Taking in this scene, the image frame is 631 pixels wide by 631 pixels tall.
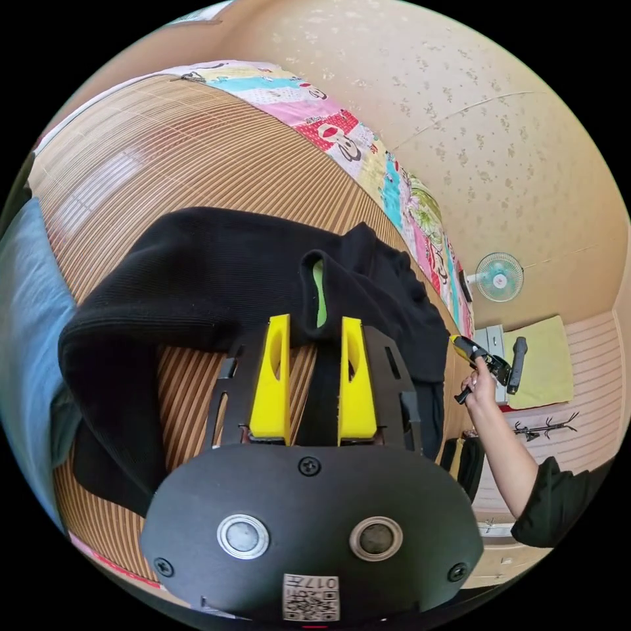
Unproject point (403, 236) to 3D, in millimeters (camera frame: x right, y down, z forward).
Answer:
(236, -236, 446)

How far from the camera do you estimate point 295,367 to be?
0.175 meters

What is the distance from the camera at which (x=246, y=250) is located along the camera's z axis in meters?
0.151

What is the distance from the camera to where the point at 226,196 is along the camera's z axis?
157 millimetres

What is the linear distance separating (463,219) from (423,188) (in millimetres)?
389

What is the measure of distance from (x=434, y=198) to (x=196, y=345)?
1065 millimetres

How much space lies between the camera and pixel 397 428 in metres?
0.061

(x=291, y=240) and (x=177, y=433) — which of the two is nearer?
(x=177, y=433)

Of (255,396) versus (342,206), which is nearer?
(255,396)

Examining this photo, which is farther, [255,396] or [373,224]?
[373,224]

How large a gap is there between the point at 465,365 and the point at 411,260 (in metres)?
0.575

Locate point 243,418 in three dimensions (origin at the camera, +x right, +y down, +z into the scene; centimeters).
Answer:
(-2.9, 3.8, 6.4)

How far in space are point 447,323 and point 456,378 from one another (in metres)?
0.203

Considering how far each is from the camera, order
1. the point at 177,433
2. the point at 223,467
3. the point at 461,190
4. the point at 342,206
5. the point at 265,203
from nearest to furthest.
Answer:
the point at 223,467
the point at 177,433
the point at 265,203
the point at 342,206
the point at 461,190

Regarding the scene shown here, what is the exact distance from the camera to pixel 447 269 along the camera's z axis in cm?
75.6

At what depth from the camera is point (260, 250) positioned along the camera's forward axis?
6.39 inches

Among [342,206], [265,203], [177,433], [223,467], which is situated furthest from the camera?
[342,206]

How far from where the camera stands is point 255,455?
47 millimetres

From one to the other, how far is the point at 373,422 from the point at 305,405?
0.125 meters

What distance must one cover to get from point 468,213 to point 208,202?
4.156 feet

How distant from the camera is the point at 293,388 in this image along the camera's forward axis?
17.0 cm

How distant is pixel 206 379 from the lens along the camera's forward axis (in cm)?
12.6

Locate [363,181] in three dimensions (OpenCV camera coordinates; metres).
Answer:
(0.110, -0.342, 0.366)
